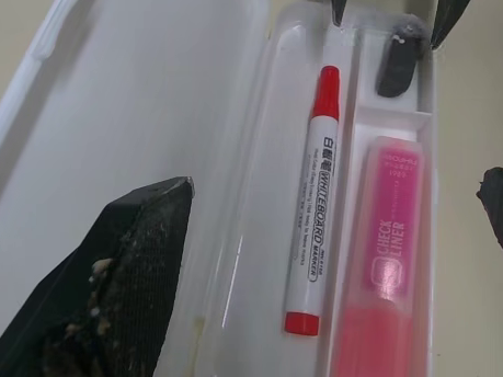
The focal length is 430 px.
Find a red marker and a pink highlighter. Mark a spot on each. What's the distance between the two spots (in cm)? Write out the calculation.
Red marker: at (313, 198), depth ≈ 18.6 cm
Pink highlighter: at (384, 310), depth ≈ 16.7 cm
Gap across the image ≈ 5.0 cm
Depth gap = 18.6 - 16.7 = 1.9 cm
Distance = √(gap across the image² + depth gap²) = √(5.0² + 1.9²) = 5.3 cm
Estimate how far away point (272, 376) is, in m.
0.165
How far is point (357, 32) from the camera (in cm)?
23.6
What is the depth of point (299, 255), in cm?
17.7
